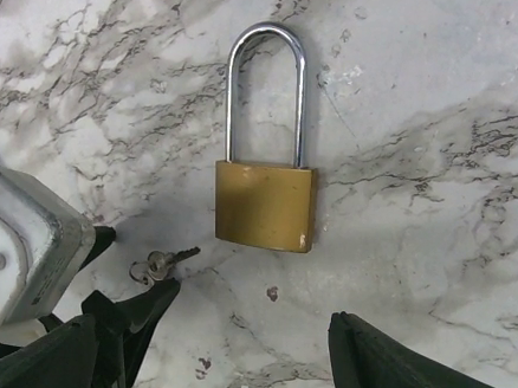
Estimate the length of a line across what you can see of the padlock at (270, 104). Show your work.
Real size ≈ 11.2 cm
Edges: (261, 246), (276, 24)
Size in the image = √((276 - 261)² + (246 - 24)²) = 223 px
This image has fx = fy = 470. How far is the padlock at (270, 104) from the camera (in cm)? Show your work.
Distance from the camera = focal length · real size / size in the image = 470 · 11.2 / 223 = 23.6 cm
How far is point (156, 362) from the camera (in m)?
0.346
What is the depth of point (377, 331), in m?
0.125
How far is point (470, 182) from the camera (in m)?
0.215
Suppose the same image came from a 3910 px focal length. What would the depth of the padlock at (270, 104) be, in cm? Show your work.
Distance from the camera = focal length · real size / size in the image = 3910 · 11.2 / 223 = 196.4 cm
